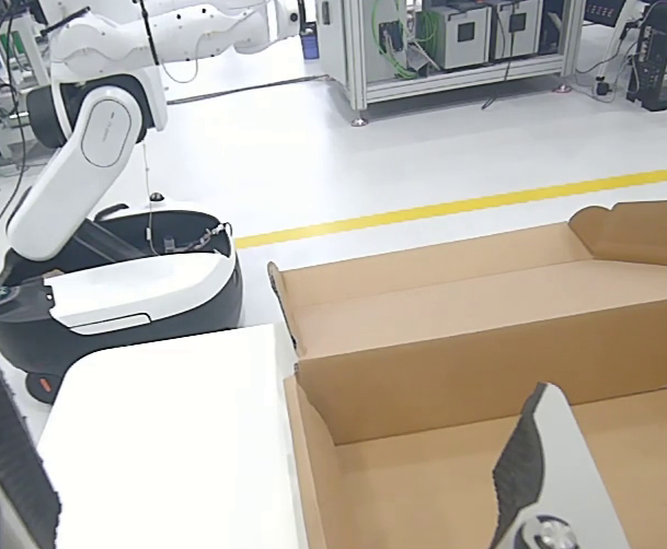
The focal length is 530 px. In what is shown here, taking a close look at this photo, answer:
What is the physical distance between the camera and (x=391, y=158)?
2.67 m

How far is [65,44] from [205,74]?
3557mm

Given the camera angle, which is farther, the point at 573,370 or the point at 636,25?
the point at 636,25

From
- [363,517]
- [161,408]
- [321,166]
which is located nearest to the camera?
[363,517]

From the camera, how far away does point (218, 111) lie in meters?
3.58

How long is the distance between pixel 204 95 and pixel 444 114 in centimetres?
178.4

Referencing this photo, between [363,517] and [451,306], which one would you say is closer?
[363,517]

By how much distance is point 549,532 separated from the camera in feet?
0.26

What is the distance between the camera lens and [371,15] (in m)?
2.93

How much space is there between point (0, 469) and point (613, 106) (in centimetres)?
327.3

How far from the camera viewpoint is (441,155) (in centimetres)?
262.3

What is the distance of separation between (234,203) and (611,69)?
87.18 inches

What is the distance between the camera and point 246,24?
40.57 inches

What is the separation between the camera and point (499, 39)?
3.09m

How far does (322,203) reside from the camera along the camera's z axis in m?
2.36

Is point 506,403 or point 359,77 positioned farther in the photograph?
point 359,77

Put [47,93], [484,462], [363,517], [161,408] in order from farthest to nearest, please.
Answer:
[47,93]
[161,408]
[484,462]
[363,517]

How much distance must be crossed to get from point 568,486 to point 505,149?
269.7 centimetres

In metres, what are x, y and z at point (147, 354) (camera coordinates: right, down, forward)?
(-0.162, 0.069, 0.441)

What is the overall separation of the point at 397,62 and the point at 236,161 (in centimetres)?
102.1

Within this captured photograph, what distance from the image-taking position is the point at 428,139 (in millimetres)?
2808

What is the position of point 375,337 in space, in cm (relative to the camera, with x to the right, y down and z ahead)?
(2.8, 4.2, 35.5)

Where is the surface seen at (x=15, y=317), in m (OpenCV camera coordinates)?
(-0.797, 0.098, 1.221)
